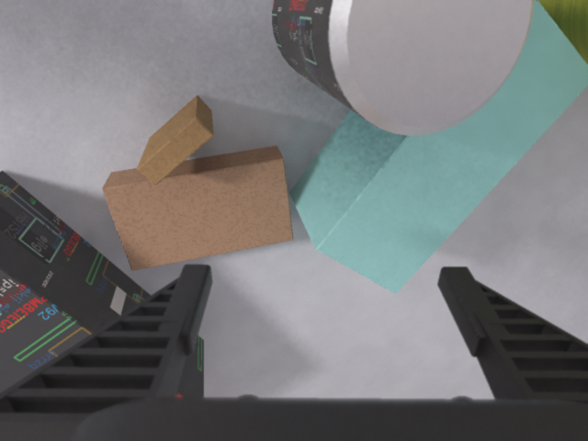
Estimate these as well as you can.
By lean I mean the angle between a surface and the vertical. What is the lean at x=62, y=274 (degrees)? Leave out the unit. 0
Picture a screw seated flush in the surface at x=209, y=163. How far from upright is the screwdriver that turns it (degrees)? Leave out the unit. 90
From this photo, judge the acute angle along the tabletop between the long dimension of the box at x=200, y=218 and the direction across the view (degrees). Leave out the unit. 6
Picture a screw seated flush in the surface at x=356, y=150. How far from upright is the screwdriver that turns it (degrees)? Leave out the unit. 90
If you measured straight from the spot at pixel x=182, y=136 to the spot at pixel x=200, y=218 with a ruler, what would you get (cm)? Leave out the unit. 6.3
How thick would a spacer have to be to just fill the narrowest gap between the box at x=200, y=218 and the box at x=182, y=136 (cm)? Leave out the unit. 0.7
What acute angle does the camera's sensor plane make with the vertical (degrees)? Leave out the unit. 60
